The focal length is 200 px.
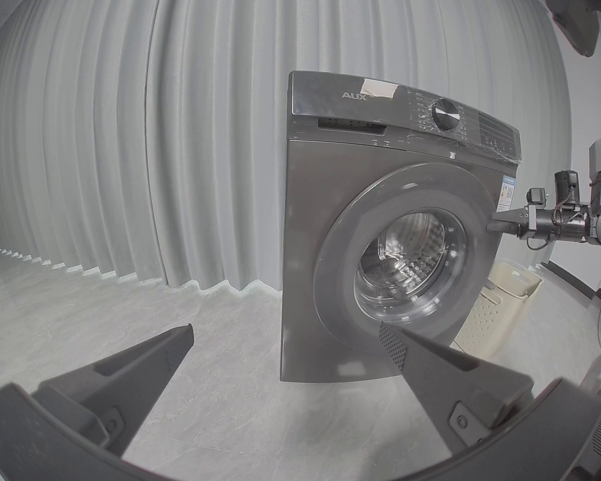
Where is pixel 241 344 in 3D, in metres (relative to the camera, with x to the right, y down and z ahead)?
(-0.229, 0.423, 0.731)

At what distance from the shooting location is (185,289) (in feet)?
3.279

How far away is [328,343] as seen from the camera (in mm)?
510

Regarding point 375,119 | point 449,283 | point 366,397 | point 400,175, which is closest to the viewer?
point 375,119

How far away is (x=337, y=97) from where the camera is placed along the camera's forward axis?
0.279 m

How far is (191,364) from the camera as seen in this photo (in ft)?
1.997

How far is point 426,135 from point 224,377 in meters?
0.879

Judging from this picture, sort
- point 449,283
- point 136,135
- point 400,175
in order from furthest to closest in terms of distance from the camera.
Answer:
point 136,135, point 449,283, point 400,175

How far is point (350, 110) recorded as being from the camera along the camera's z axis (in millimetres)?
286

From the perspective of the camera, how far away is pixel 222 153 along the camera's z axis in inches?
29.91

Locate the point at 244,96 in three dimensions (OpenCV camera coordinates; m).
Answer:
(-0.225, -0.605, 0.692)

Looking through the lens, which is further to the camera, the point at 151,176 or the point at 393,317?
the point at 151,176

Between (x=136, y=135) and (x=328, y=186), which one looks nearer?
(x=328, y=186)

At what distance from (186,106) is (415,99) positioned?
832mm

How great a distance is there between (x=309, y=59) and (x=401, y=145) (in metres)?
0.673

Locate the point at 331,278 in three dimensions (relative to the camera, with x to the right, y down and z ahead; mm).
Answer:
(63, 77, 398)

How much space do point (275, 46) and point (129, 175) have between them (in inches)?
35.52

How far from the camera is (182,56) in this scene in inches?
21.45

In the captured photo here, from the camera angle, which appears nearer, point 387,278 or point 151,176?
point 387,278

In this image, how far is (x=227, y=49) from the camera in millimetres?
565

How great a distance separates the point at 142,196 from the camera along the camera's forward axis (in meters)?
0.787

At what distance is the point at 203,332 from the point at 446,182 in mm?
969

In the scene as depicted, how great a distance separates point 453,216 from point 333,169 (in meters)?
0.302
